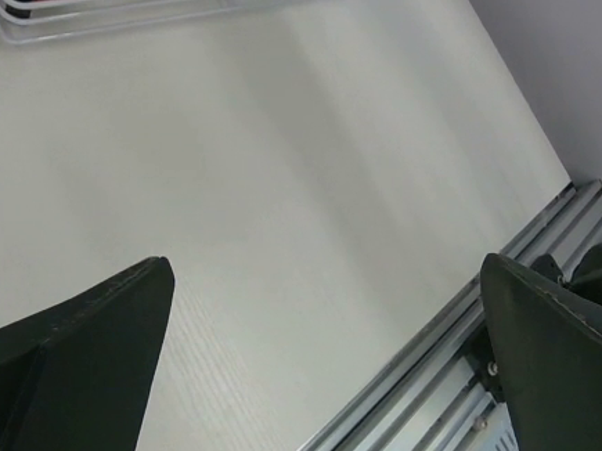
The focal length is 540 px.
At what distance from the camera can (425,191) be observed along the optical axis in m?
0.567

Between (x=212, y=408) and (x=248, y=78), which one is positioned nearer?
(x=212, y=408)

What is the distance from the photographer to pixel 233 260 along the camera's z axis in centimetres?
42.7

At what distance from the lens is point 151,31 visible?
0.442 metres

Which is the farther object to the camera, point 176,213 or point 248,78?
point 248,78

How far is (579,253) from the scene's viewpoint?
0.687 m

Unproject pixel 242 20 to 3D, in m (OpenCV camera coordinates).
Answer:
(-0.054, -0.192, 0.497)

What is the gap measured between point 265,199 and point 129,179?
11.2 cm

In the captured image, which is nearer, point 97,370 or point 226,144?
point 97,370

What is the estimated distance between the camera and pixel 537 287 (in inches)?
4.44

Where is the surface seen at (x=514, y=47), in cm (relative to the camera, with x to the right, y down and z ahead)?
(31.0, -25.9, 76.2)

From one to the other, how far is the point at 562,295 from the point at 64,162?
13.85 inches

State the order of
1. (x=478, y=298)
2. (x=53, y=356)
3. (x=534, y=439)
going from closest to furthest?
(x=53, y=356), (x=534, y=439), (x=478, y=298)

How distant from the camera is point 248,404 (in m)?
0.403

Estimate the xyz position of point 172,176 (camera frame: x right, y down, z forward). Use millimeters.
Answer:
(-99, -38, 419)

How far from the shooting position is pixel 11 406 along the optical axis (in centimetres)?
7.9

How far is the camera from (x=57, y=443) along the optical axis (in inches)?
3.60

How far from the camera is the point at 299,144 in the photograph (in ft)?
1.618

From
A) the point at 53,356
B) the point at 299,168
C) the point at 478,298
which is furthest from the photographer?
the point at 478,298

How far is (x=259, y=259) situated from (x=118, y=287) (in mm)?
321

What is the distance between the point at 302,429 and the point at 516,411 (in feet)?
1.060

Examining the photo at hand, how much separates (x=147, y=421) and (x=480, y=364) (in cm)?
32.4

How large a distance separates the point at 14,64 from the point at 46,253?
0.137 meters
